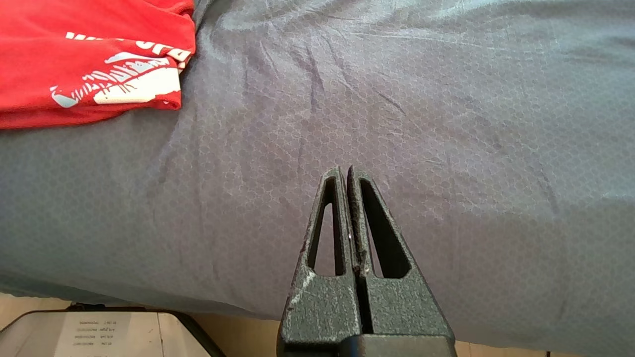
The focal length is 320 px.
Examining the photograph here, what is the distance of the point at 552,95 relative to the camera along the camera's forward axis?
0.286 metres

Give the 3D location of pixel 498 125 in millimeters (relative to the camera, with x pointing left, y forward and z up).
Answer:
(-155, 275, 47)

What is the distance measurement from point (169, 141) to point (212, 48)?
10.3 centimetres

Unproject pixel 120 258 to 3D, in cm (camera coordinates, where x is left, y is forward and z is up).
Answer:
(15.9, 25.3, -6.3)

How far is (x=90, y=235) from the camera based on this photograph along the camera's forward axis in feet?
0.829

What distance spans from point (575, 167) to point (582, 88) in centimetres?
8.6

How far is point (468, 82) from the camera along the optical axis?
0.954 feet

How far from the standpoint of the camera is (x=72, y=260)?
0.257m

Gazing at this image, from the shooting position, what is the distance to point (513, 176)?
25.7cm

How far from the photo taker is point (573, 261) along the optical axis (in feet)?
0.783

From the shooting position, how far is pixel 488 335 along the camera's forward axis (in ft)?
0.809

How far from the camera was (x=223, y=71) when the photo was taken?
29.4 centimetres

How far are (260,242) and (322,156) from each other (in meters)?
0.084

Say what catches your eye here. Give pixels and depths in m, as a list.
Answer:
- shirt (89,54): 0.269 m

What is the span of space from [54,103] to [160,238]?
5.56 inches
